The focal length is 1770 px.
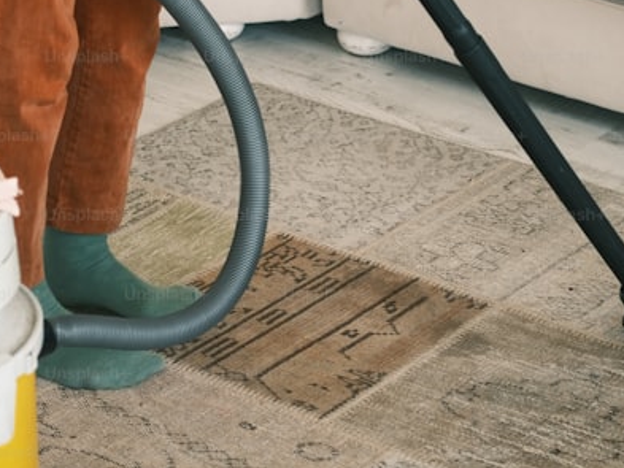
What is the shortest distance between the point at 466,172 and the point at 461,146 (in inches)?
3.9

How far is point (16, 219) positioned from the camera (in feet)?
6.58

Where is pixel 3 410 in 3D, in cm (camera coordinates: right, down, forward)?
(-29, 16, 164)

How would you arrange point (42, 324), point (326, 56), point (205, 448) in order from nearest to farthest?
point (42, 324) → point (205, 448) → point (326, 56)

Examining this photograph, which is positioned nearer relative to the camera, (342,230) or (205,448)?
(205,448)

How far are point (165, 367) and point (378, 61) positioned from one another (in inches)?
44.7

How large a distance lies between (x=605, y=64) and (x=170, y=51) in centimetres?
84

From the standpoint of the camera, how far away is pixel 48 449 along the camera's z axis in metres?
2.07

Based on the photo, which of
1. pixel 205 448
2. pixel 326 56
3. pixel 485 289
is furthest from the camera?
pixel 326 56

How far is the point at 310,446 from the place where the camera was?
208cm

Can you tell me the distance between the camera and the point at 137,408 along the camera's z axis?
216 centimetres

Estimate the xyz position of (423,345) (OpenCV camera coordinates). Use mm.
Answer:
(145, 145, 2307)

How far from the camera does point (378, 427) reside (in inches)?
83.7

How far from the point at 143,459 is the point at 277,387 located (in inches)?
9.0

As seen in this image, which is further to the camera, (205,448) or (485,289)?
(485,289)

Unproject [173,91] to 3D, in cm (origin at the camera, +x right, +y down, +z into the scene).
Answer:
(-24, -25, 309)

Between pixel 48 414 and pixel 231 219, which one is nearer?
pixel 48 414

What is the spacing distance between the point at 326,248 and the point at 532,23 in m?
0.63

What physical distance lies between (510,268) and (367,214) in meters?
0.26

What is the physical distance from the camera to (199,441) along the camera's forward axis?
2.09m

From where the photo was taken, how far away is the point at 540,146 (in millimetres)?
2209

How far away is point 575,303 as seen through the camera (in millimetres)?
2403

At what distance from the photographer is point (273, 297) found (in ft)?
7.93
